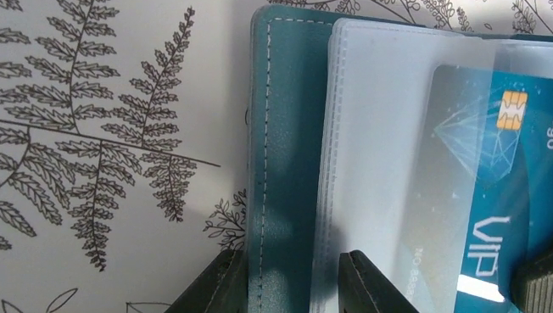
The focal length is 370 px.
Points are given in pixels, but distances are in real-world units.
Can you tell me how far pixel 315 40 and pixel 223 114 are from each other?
29 mm

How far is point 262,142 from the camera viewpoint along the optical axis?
0.09 meters

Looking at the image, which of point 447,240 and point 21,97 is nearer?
point 21,97

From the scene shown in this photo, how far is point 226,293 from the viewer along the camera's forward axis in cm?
7.5

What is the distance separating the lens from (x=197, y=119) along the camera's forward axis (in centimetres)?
8.8

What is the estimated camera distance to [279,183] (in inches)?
3.66

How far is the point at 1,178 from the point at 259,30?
0.06 m

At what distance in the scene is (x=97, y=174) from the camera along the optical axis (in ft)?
0.26

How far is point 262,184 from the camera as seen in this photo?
0.09 metres

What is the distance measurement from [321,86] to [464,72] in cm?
4.1

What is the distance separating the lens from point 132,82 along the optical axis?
8.0 cm

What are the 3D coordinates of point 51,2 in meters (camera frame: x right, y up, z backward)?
(-0.044, 0.030, -0.070)

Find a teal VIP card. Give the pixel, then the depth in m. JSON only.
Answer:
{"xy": [511, 189], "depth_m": 0.111}

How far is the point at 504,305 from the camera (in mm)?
123

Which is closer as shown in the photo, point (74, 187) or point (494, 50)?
point (74, 187)

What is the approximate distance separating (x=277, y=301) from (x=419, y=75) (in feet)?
0.23

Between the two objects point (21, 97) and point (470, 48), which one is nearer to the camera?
point (21, 97)

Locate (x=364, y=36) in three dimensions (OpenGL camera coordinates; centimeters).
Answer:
(2.1, 2.9, -8.5)
